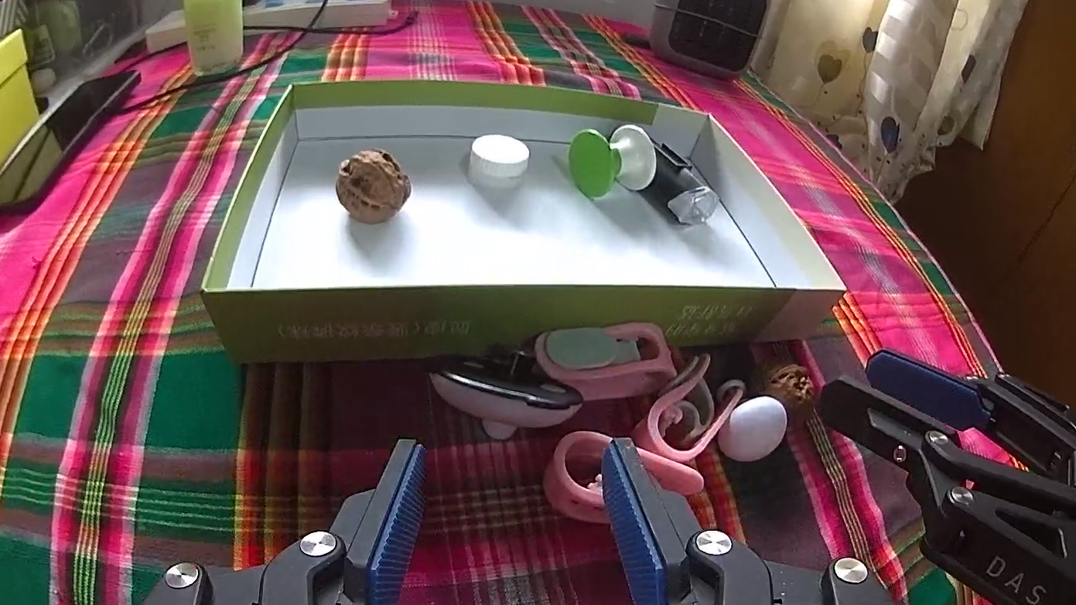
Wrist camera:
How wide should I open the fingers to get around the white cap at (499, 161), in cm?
Close to 3 cm.

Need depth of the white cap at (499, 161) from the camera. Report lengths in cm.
Its depth is about 20 cm.

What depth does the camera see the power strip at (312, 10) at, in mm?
I'd estimate 333 mm.

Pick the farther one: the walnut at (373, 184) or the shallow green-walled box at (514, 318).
The walnut.

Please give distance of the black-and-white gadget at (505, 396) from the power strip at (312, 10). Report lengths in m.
It's about 0.41 m.

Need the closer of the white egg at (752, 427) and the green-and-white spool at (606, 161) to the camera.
The white egg is closer to the camera.

